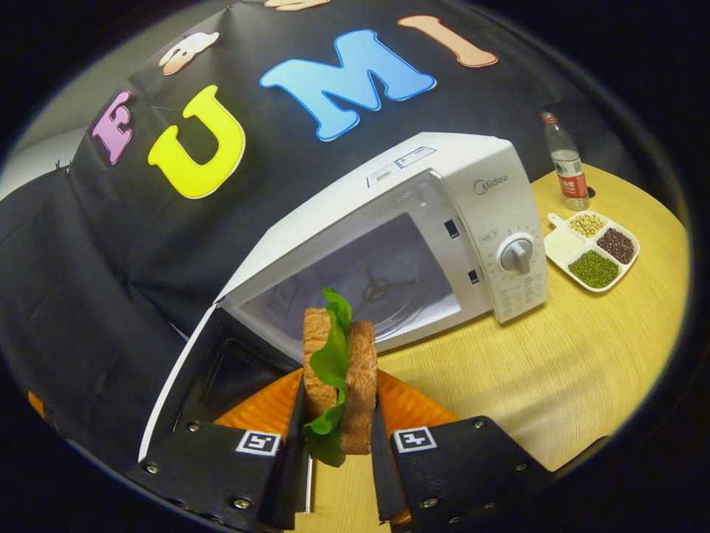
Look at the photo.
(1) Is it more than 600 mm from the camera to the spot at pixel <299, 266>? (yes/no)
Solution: no
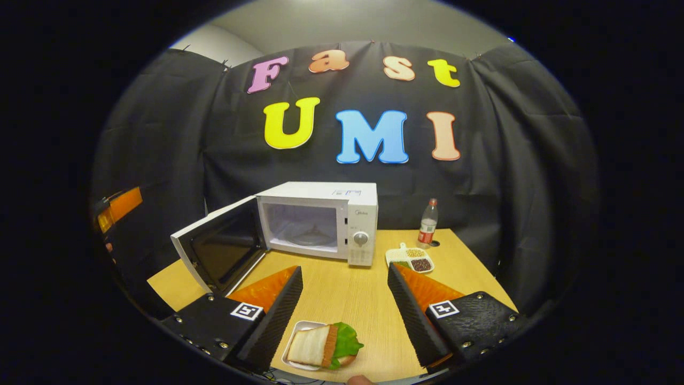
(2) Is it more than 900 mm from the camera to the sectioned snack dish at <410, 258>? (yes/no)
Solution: no
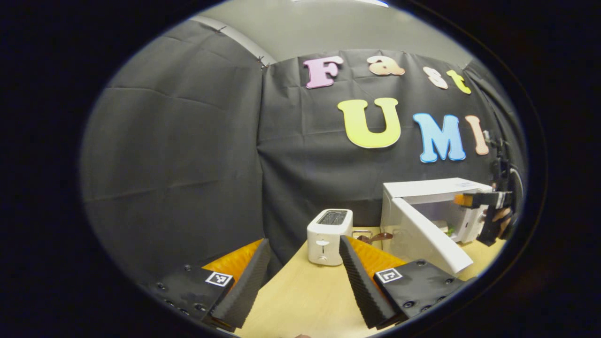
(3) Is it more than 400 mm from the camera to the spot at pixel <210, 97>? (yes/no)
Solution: yes
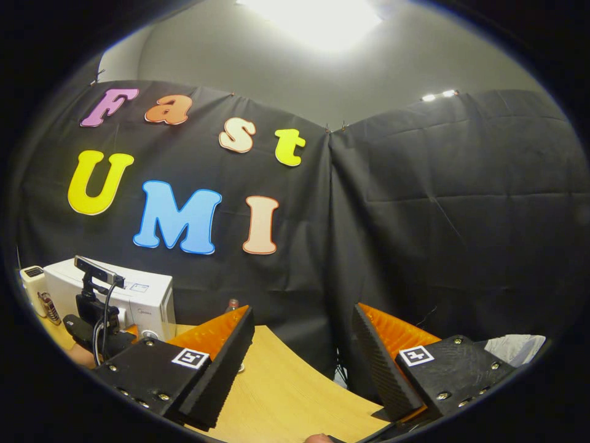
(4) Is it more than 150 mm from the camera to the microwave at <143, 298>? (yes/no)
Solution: yes
